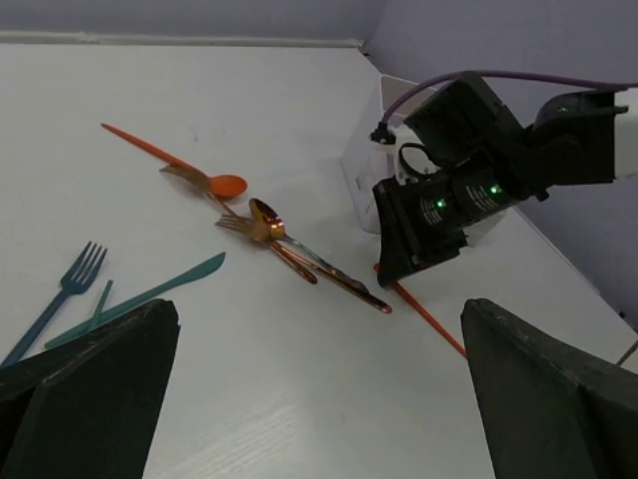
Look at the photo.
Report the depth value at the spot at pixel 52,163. Roughly 52.3 cm.
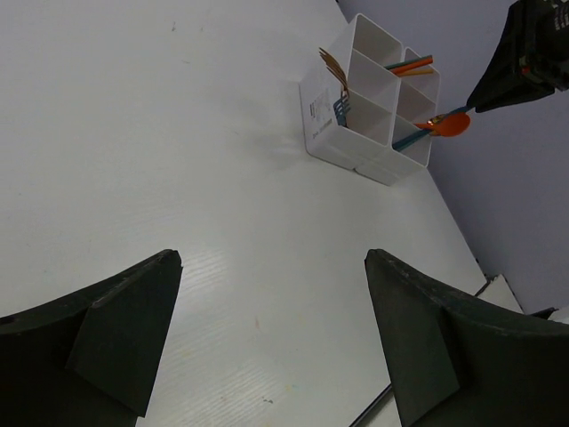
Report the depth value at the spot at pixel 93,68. Roughly 34.4 cm.
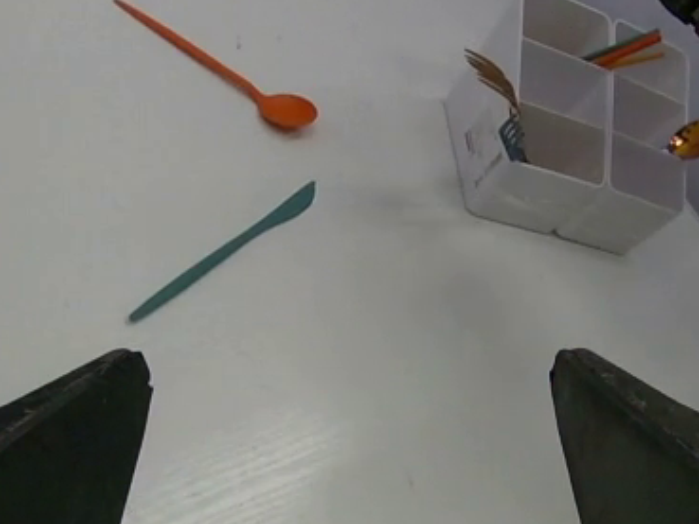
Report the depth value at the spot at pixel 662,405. Roughly 10.6 cm.
